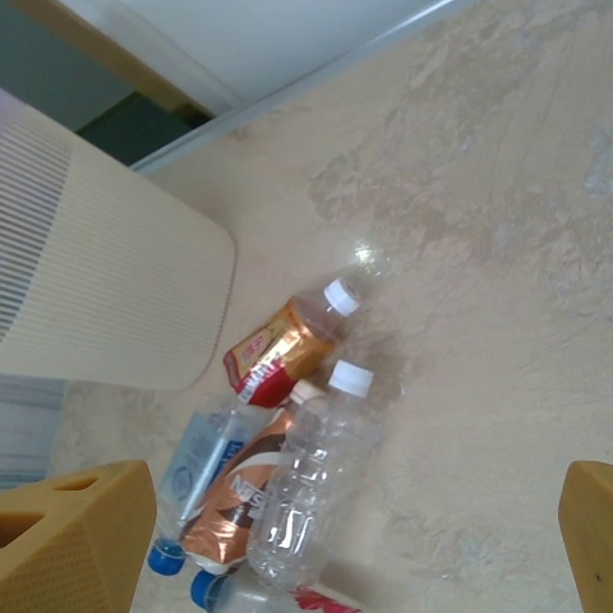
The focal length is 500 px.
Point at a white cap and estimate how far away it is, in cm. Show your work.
Pixel: (349, 377)
Opposite edges: (333, 372), (369, 386)
Size in the image = sqrt((369 - 333)^2 + (386 - 372)^2) = 39 px
Actual size ≈ 2.9 cm
Depth = focal length * actual size / size in the image = 500 * 2.9 / 39 = 37.2 cm
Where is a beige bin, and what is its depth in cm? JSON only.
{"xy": [84, 275], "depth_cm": 42.0}
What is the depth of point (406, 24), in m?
0.525
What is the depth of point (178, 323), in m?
0.505
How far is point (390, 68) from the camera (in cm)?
51.8
